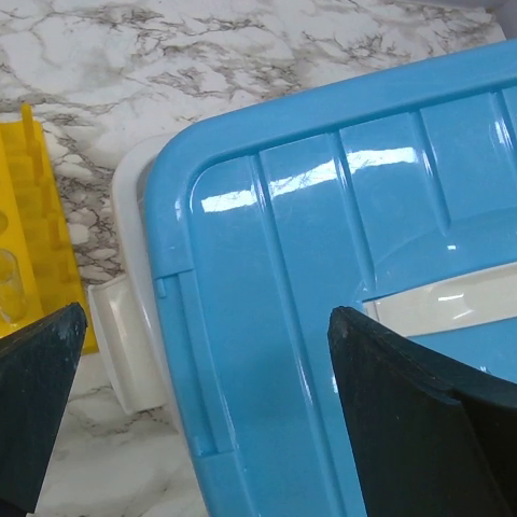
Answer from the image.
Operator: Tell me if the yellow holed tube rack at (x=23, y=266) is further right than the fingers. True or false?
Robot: False.
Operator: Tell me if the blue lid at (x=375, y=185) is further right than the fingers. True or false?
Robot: True.
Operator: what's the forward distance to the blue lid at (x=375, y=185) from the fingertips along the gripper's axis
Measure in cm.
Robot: ~8 centimetres.
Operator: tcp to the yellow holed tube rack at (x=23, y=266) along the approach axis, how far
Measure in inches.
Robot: ~4 inches.
